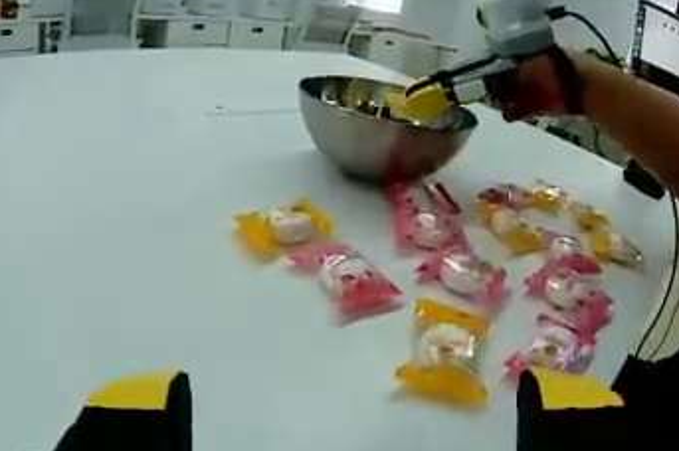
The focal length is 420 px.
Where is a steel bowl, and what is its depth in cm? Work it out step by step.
Pixel: (379, 149)
Endpoints: (303, 118), (463, 148)
Apparent size = sqrt((463 - 303)**2 + (148 - 118)**2) = 163 px
Actual size ~ 16.1 cm
Distance from the camera = focal length * actual size / apparent size = 420 * 16.1 / 163 = 41.5 cm
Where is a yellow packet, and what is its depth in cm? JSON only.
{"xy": [442, 372], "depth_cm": 20.5}
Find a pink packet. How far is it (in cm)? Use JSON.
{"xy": [468, 277], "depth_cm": 29.0}
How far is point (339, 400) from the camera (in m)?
0.194
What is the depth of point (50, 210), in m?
0.281
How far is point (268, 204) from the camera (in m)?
0.371
